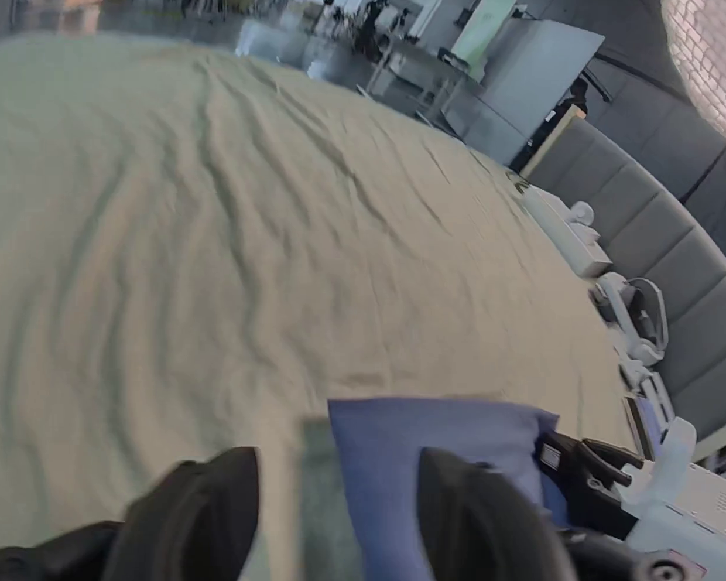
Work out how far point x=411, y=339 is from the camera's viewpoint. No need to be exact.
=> Approx. 30 centimetres
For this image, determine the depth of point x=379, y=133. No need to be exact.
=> Approx. 68 centimetres
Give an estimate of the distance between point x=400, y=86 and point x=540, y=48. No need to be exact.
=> Approx. 251 centimetres
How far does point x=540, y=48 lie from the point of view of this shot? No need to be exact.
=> Approx. 249 centimetres
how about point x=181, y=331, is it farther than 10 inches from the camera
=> No
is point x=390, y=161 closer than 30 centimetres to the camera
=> No
